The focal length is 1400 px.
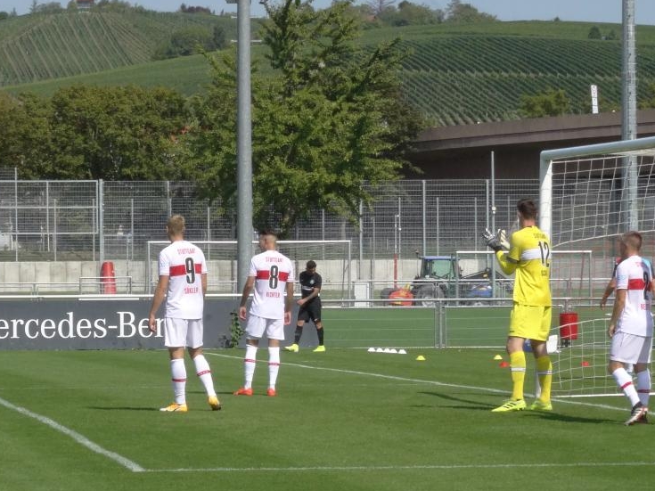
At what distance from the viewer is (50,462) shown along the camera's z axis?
10533mm

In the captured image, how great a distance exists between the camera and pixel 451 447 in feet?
37.8

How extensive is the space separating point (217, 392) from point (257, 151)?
2559cm

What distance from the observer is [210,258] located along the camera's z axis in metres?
42.0

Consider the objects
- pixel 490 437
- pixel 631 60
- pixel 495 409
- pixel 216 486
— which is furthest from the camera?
pixel 631 60

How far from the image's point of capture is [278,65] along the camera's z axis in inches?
1700

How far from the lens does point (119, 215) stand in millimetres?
41629

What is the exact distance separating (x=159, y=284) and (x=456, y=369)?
865 cm

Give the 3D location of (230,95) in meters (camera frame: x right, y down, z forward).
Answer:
(-2.93, -4.53, 42.18)

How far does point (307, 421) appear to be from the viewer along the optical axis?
13.3 meters

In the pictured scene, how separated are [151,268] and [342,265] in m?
5.77

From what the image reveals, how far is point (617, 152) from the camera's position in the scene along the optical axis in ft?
51.3

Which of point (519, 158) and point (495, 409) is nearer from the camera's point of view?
point (495, 409)

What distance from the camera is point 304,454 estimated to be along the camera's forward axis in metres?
11.1

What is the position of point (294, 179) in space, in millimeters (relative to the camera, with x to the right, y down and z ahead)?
(-974, -1948, 41338)

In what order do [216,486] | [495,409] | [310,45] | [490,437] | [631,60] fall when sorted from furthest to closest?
1. [310,45]
2. [631,60]
3. [495,409]
4. [490,437]
5. [216,486]

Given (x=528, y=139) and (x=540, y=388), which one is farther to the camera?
(x=528, y=139)

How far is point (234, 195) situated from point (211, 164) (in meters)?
1.18

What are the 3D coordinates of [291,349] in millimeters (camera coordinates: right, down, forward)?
(-685, 2000, 26912)

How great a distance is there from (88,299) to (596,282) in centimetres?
1012

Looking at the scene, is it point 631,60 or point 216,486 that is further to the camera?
point 631,60

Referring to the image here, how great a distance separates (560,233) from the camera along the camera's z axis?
58.4ft

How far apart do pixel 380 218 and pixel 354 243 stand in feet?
4.19
